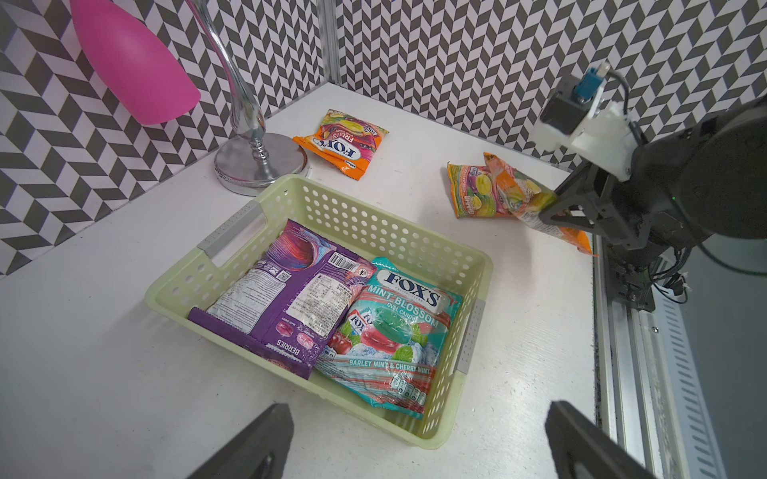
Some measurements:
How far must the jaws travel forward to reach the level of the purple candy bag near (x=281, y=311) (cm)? 17.4 cm in the pointing direction.
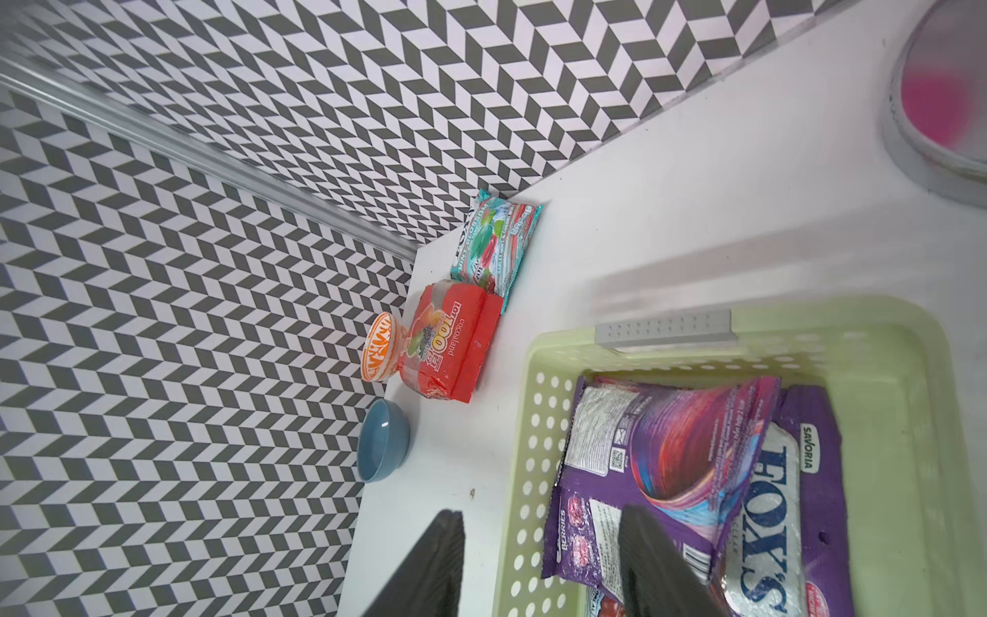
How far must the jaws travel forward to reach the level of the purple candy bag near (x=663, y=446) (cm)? 8.7 cm in the pointing direction.
